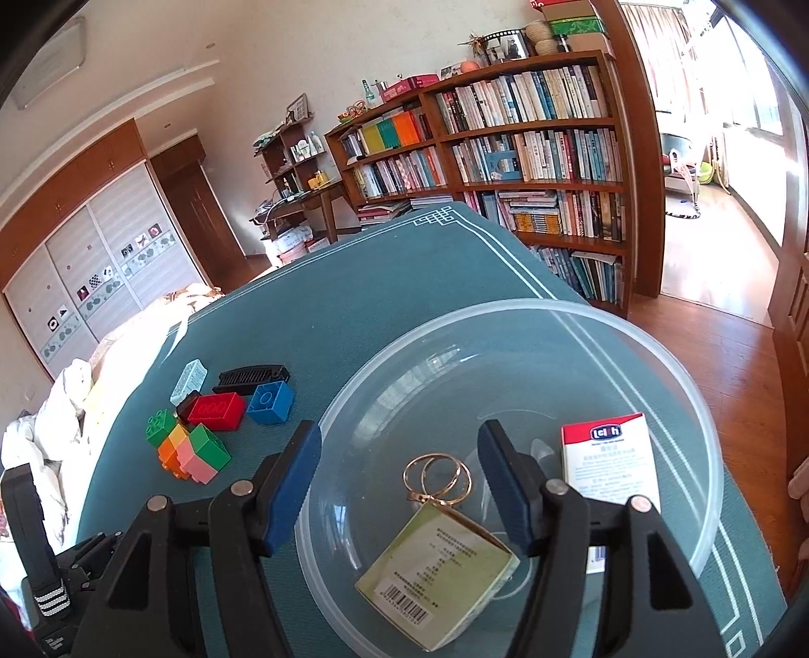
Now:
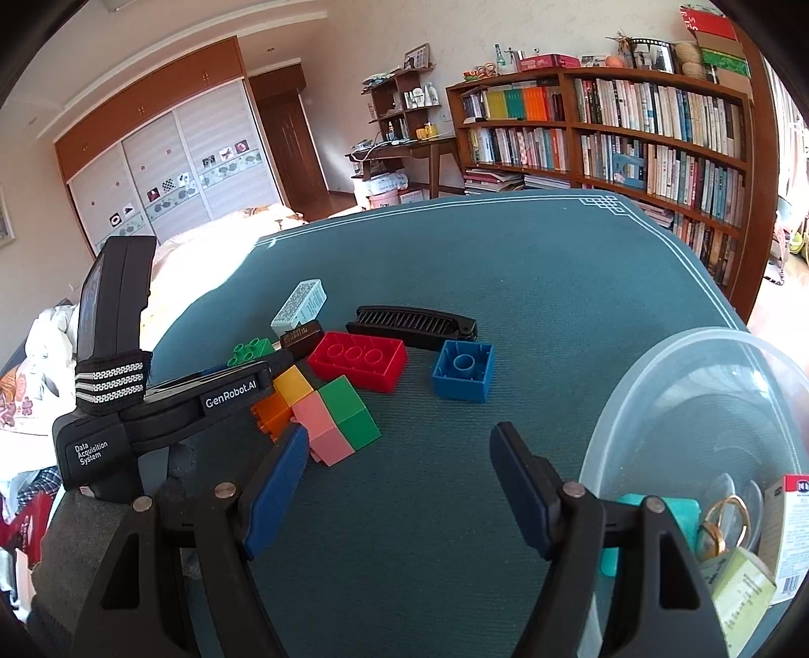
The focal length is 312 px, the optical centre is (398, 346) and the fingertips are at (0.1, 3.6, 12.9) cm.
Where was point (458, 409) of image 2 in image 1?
[272, 430]
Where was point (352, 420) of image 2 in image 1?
[203, 449]
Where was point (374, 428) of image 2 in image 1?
[224, 454]
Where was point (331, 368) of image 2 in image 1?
[198, 420]
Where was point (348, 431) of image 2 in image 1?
[206, 458]
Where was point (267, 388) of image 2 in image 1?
[165, 440]
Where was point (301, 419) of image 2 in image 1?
[179, 456]
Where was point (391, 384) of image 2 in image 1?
[233, 422]
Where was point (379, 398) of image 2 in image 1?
[231, 434]
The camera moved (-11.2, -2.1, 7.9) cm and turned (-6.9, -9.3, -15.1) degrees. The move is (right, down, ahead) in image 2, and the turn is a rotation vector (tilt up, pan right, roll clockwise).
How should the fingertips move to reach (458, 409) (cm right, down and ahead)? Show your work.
Same point in image 1: (272, 430)
Lens distortion: too large to triangulate
Depth ≈ 17.9 cm
Right of the camera = (x - centre x) × depth / focal length = (458 - 398) × 17.9 / 312 = 3.4 cm
Down from the camera = (y - centre y) × depth / focal length = (409 - 346) × 17.9 / 312 = 3.6 cm
Offset = (right, down, depth) - fingertips = (3.4, 3.6, 17.9) - (0.1, 3.6, 12.9) = (3.3, 0.0, 5.0) cm
Between the fingers? no
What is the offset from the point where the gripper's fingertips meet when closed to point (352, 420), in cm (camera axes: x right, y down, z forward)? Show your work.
Same point in image 1: (203, 449)
Lens distortion: too large to triangulate
Depth ≈ 16.1 cm
Right of the camera ≈ -2.5 cm
Down from the camera ≈ 3.9 cm
Offset = (right, down, depth) - fingertips = (-2.5, 3.9, 16.1) - (0.1, 3.6, 12.9) = (-2.6, 0.3, 3.2) cm
Between the fingers? no
